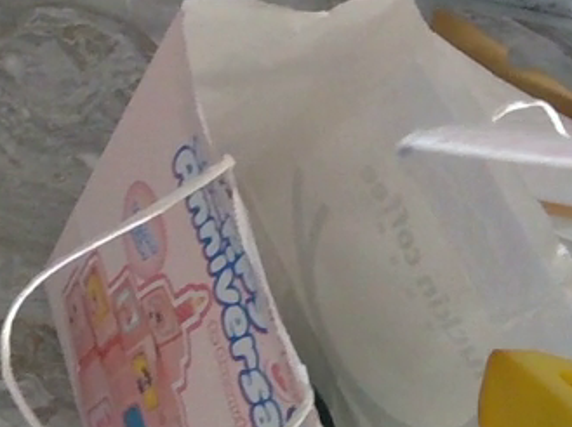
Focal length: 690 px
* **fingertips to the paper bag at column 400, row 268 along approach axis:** 20.3cm.
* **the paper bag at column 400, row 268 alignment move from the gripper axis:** Right: 9.6cm; down: 13.0cm.
